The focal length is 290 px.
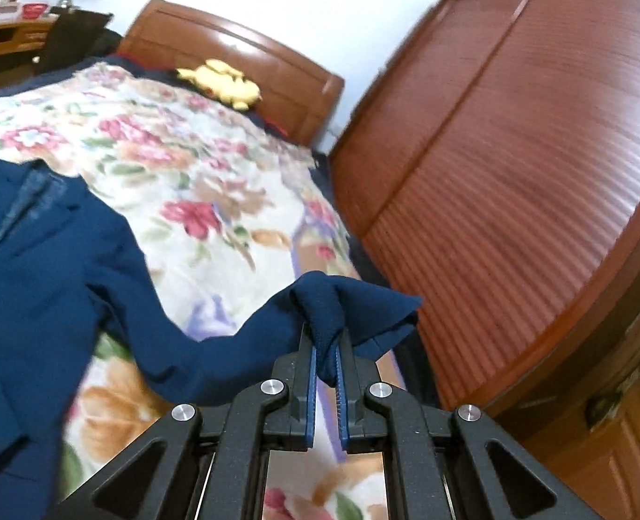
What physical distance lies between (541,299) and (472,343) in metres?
0.168

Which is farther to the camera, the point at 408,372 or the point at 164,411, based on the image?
the point at 408,372

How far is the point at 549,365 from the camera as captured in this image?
331 millimetres

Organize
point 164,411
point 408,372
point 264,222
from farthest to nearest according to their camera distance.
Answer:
point 264,222, point 408,372, point 164,411

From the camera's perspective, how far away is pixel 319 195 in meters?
0.920

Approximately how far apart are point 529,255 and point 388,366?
33.9 cm

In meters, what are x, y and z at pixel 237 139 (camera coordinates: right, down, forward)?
(-0.366, -0.526, 1.150)

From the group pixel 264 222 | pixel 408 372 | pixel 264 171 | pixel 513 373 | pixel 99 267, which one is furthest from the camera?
pixel 264 171

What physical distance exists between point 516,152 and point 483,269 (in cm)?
29.2

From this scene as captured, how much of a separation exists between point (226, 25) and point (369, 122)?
1.108 meters

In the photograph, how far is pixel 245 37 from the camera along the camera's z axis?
132.5cm

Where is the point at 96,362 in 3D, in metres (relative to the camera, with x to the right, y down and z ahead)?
(-0.255, 0.118, 0.239)

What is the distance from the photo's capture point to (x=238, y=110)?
4.435 feet

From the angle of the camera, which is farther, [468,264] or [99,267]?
[468,264]

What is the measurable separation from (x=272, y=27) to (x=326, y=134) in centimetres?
85.2

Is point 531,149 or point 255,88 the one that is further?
point 255,88

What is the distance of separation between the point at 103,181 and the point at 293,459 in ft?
2.030

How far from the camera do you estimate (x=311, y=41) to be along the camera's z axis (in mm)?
1452

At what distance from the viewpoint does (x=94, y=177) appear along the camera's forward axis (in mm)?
457

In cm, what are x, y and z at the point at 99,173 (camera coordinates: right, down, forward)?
(-48.7, -19.0, 47.5)

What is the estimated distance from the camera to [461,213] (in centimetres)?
63.2

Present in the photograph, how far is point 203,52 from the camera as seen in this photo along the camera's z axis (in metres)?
1.286

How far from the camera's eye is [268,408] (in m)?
0.066
